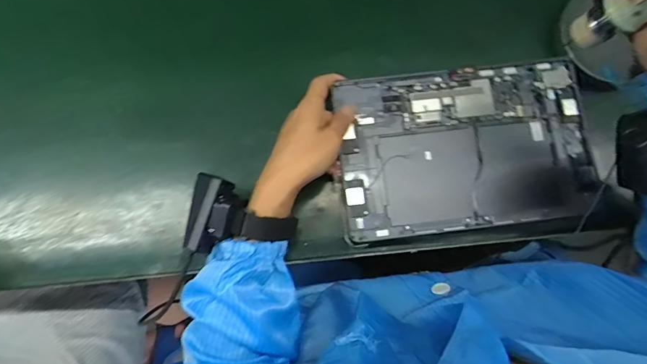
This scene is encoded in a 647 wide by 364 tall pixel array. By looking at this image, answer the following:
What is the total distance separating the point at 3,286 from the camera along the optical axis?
0.436 meters

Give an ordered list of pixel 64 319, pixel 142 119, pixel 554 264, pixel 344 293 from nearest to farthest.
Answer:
pixel 554 264, pixel 344 293, pixel 64 319, pixel 142 119

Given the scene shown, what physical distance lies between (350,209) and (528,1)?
250 millimetres

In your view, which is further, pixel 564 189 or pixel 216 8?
pixel 216 8

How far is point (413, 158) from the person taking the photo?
431mm

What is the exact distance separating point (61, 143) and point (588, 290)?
2.390 feet

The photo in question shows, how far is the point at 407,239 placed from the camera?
16.57 inches

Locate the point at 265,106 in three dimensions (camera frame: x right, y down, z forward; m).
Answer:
(-0.088, -0.113, 0.637)

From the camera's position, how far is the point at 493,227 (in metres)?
0.420

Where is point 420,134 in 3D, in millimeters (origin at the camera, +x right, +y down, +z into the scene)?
(100, -48, 434)

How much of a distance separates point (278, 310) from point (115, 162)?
1.552 ft

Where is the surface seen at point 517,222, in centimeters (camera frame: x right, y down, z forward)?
(19.2, 4.0, 41.7)

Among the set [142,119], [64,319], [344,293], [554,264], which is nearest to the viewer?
[554,264]

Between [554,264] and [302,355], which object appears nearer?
[554,264]

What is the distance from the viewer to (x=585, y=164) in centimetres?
42.6

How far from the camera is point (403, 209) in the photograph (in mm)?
423

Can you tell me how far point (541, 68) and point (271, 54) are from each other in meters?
0.343

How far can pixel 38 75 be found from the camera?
63.4 centimetres

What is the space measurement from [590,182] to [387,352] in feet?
0.890

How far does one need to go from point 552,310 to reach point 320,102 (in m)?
0.280

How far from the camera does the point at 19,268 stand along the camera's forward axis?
436 mm

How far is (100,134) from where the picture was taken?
0.684 metres

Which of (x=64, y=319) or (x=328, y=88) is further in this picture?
(x=64, y=319)
